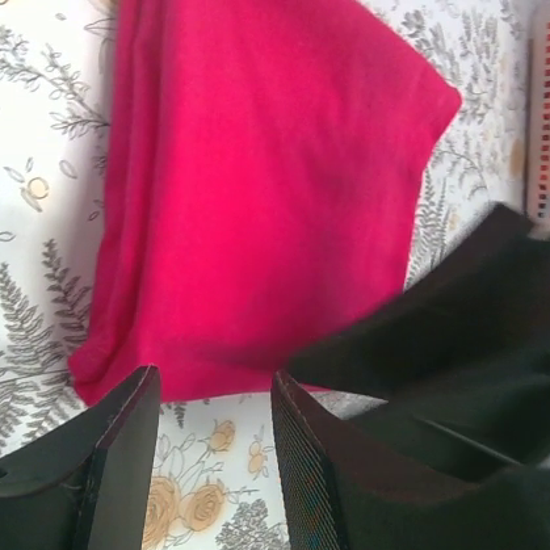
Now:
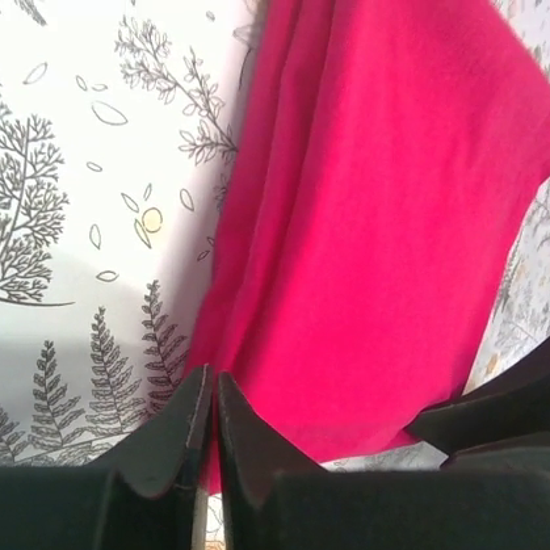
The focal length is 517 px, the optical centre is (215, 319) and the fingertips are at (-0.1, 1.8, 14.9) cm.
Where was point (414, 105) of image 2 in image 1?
[270, 66]
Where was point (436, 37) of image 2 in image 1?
[279, 9]
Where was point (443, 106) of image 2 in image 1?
[302, 67]
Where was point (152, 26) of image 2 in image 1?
[7, 30]
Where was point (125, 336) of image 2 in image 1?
[31, 287]
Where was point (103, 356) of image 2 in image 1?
[12, 305]
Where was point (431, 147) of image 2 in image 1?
[298, 104]
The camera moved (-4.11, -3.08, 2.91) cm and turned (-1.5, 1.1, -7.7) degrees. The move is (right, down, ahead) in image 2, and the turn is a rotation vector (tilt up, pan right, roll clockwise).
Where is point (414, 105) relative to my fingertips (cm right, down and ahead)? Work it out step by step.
Same point in image 1: (270, 66)
Lens distortion: small
With the camera's turn undone = (270, 66) rotated by (1.5, -1.1, 7.7) degrees = (295, 59)
Disparity in x = 295 − 414 = -119 px
Pixels from centre = 295 − 215 = 80 px
Depth = (focal length × move right − pixels from centre × move ahead) ÷ disparity = (517 × (-4.11) − 80 × 2.91) ÷ (-119) = (-2124.87 − 232.8) ÷ (-119) = -2357.67 ÷ (-119) = 19.8 cm
Right of the camera ≈ 7.7 cm
Down from the camera ≈ -8.3 cm
Offset = (right, down, depth) − fingertips = (7.7, -8.3, 19.8) − (-0.1, 1.8, 14.9) = (7.8, -10.1, 4.9) cm
If I closed now, would that point be between the fingertips? no
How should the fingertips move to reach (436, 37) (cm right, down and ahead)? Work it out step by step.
Same point in image 1: (279, 9)
Lens distortion: small
With the camera's turn undone = (279, 9) rotated by (1.5, -1.1, 7.7) degrees = (312, 2)
Disparity in x = 312 − 436 = -124 px
Pixels from centre = 312 − 215 = 97 px
Depth = (focal length × move right − pixels from centre × move ahead) ÷ disparity = (517 × (-4.11) − 97 × 2.91) ÷ (-124) = (-2124.87 − 282.27) ÷ (-124) = -2407.14 ÷ (-124) = 19.4 cm
Right of the camera ≈ 8.4 cm
Down from the camera ≈ -10.8 cm
Offset = (right, down, depth) − fingertips = (8.4, -10.8, 19.4) − (-0.1, 1.8, 14.9) = (8.5, -12.6, 4.5) cm
If I closed now, would that point be between the fingertips? no
